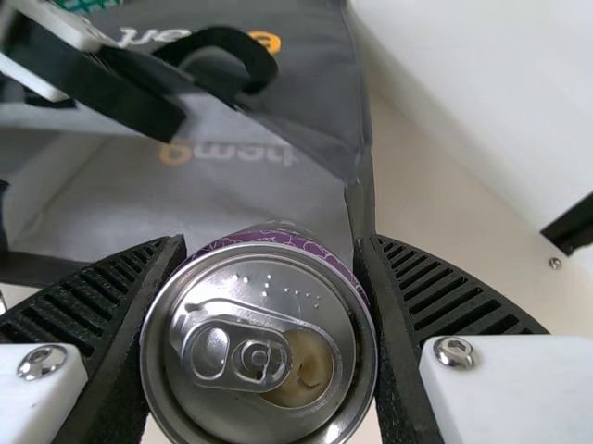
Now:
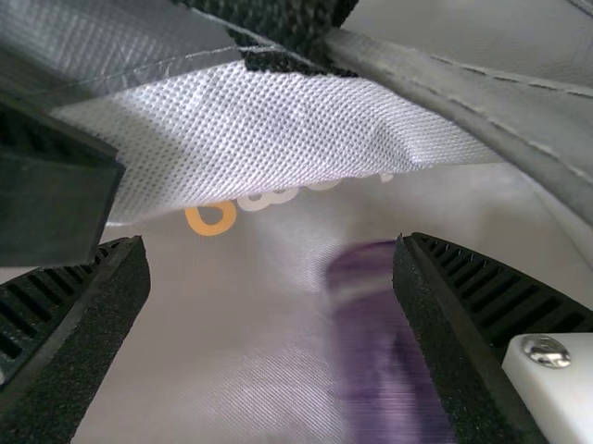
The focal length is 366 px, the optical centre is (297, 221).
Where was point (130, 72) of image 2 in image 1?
[188, 88]
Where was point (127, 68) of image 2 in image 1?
[187, 87]
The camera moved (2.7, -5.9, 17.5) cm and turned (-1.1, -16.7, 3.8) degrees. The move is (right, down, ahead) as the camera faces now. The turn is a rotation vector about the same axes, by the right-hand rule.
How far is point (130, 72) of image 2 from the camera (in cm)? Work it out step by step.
Same point in image 1: (188, 88)
Lens distortion: small
With the camera's turn undone = (188, 88) rotated by (1.1, 16.7, -3.8) degrees = (289, 90)
Shift in x = 289 − 130 = 159 px
Pixels from centre = 289 − 297 = -8 px
Depth = (focal length × move right − pixels from centre × move ahead) ÷ shift = (366 × 2.7 − (-8) × 17.5) ÷ 159 = (988.2 − (-140)) ÷ 159 = 1128.2 ÷ 159 = 7.1 cm
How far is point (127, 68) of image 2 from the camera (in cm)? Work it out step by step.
Same point in image 1: (187, 87)
Lens distortion: small
With the camera's turn undone = (187, 87) rotated by (1.1, 16.7, -3.8) degrees = (288, 89)
Shift in x = 288 − 127 = 161 px
Pixels from centre = 288 − 297 = -9 px
Depth = (focal length × move right − pixels from centre × move ahead) ÷ shift = (366 × 2.7 − (-9) × 17.5) ÷ 161 = (988.2 − (-157.5)) ÷ 161 = 1145.7 ÷ 161 = 7.1 cm
